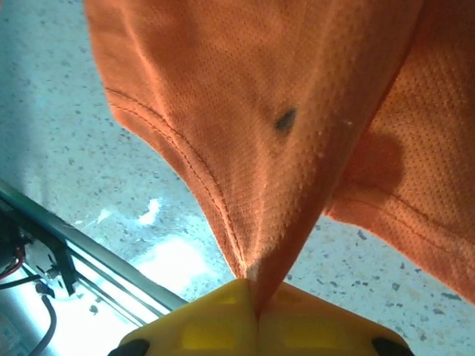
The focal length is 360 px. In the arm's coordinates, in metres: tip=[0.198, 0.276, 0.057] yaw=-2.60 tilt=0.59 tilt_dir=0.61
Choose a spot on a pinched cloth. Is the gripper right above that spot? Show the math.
Pinched cloth: pixel (261, 62)
Going straight down, the gripper lands at: (326, 218)
Gap right in the picture ≈ -0.026 m
Gap up in the picture ≈ 0.050 m
Picture right, in the arm's axes = (cos(yaw), sin(yaw)) = (cos(-2.60), sin(-2.60)) = (-0.857, -0.516)
Picture up, in the arm's axes = (-sin(yaw), cos(yaw)) = (0.516, -0.857)
Move = gap right × picture right + gap up × picture up = -0.026 × (-0.857, -0.516) + 0.050 × (0.516, -0.857) = (0.048, -0.029) m
Goal = tip + move = (0.198, 0.276) + (0.048, -0.029) = (0.246, 0.247) m
Length of the move = √(0.048² + (-0.029)²) = 0.056 m
Lined up (within 0.02 m)? 0.056 ≥ 0.02, so no
